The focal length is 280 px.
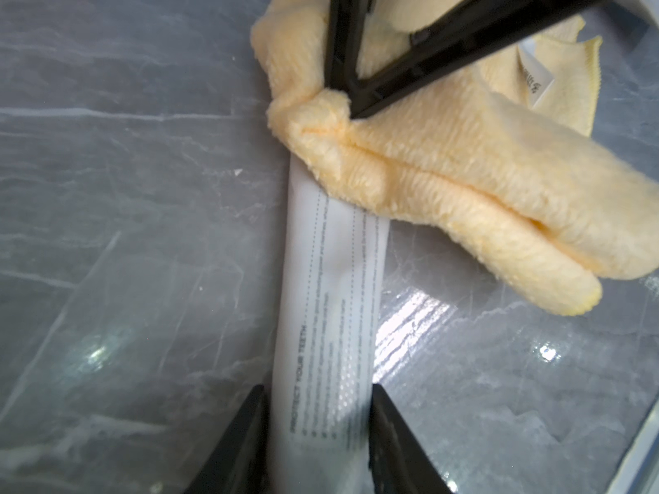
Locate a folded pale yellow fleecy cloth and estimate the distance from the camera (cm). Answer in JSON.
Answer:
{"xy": [467, 171], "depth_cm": 8.5}

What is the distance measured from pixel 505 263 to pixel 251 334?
0.297 feet

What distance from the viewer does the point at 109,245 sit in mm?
93

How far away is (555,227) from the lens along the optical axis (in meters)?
0.09

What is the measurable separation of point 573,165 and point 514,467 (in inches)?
4.57

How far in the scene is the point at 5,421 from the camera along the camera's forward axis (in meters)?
0.08

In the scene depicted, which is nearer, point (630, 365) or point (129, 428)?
point (129, 428)

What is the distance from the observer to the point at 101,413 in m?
0.09

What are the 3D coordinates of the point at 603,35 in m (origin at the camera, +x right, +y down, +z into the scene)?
(0.173, -0.125, 0.178)

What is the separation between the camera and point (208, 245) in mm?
101

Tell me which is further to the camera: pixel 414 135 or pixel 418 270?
pixel 418 270

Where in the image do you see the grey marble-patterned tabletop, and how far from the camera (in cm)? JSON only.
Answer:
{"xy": [103, 214], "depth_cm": 9.3}

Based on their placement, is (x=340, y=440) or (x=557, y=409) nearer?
(x=340, y=440)

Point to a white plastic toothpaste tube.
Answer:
(330, 277)

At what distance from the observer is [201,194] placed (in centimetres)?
10.3

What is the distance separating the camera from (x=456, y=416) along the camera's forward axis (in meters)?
0.12

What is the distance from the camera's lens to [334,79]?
92 mm

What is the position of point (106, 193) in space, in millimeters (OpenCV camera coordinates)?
(-79, -18, 94)

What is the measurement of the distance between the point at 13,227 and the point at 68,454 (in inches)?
2.73

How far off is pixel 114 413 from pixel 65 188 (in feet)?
0.24
